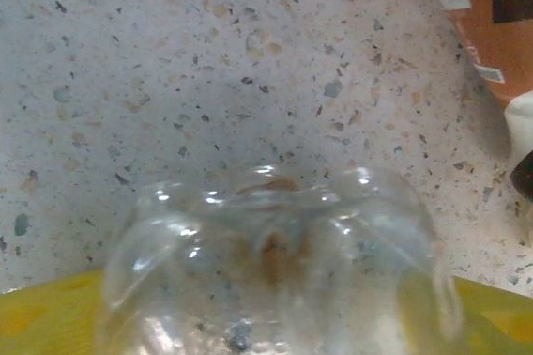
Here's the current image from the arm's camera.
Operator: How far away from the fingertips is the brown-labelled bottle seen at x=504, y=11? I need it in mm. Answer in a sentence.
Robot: The brown-labelled bottle seen at x=504, y=11 lies roughly 79 millimeters from the fingertips.
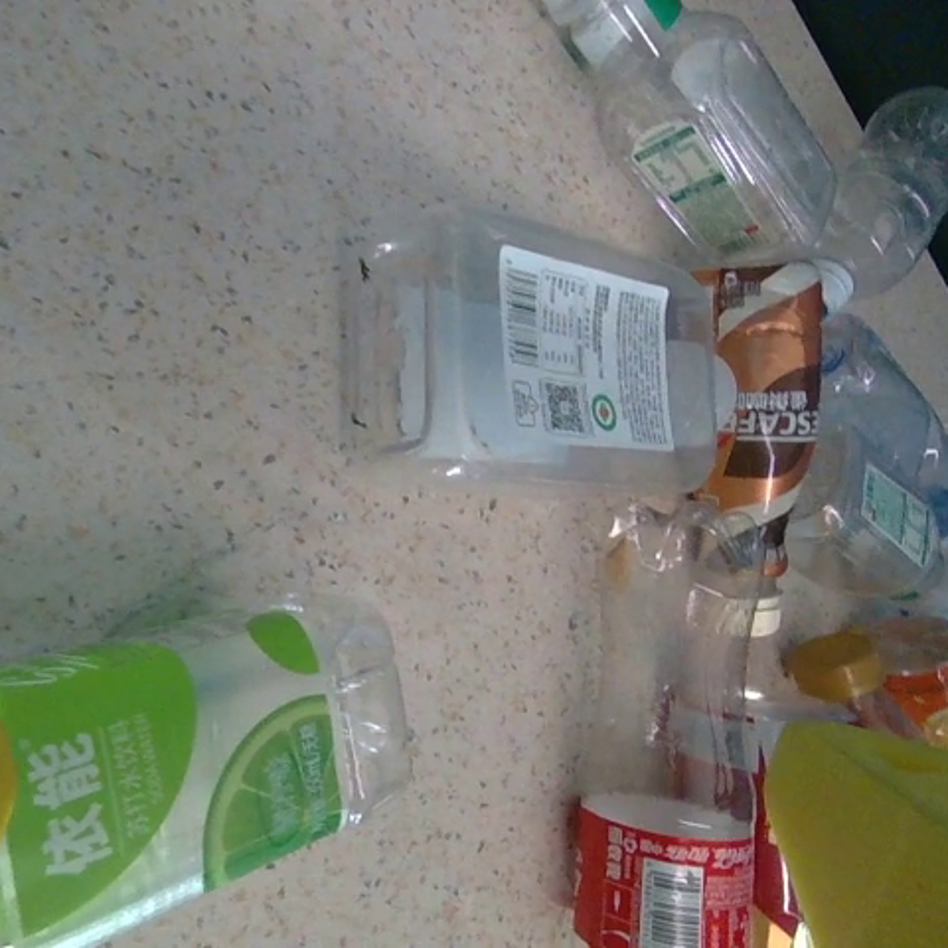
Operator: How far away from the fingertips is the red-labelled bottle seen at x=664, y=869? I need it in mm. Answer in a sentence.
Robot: The red-labelled bottle seen at x=664, y=869 lies roughly 214 millimeters from the fingertips.
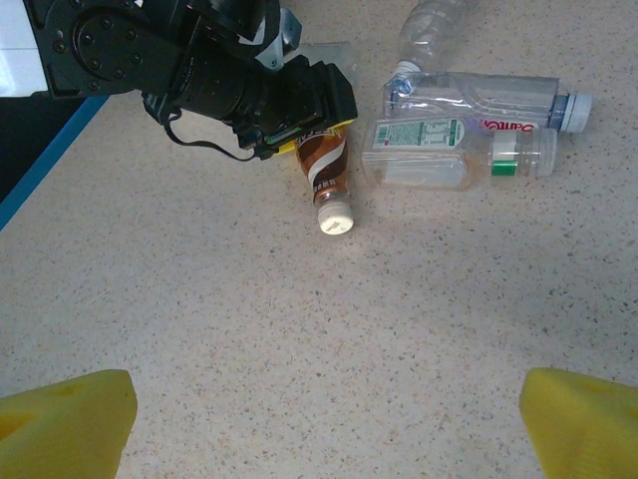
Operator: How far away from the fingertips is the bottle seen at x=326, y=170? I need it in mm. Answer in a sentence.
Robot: The bottle seen at x=326, y=170 lies roughly 300 millimeters from the fingertips.
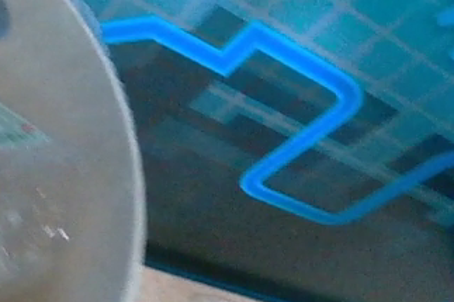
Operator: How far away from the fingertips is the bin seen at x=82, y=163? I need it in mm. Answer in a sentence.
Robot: The bin seen at x=82, y=163 lies roughly 131 millimeters from the fingertips.
